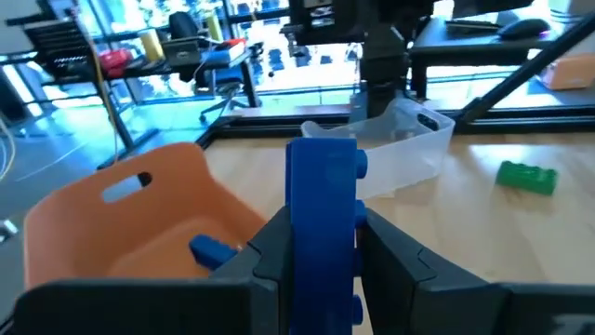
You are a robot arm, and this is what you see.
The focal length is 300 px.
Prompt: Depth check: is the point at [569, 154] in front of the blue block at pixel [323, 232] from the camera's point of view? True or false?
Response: False

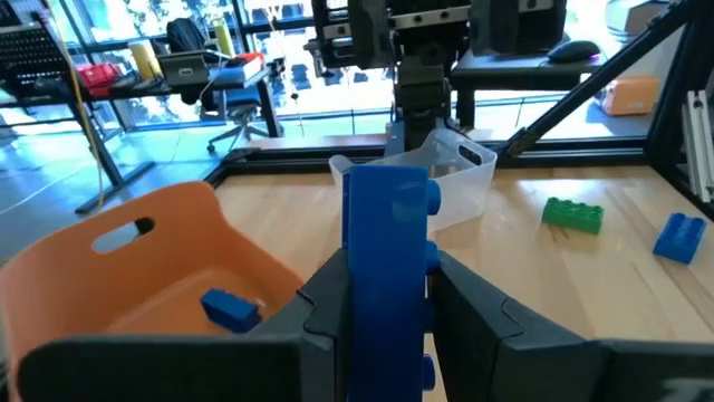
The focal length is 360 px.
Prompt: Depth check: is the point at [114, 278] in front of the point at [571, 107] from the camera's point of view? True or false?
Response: True

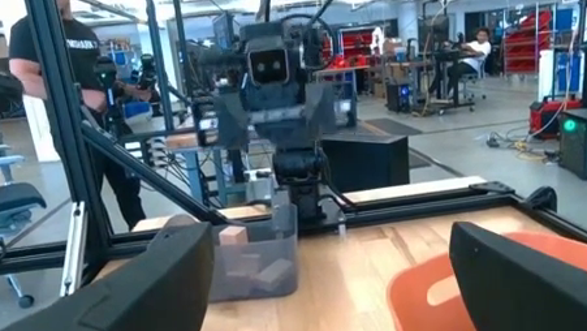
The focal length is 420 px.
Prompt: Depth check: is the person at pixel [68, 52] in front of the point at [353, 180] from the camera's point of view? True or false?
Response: True

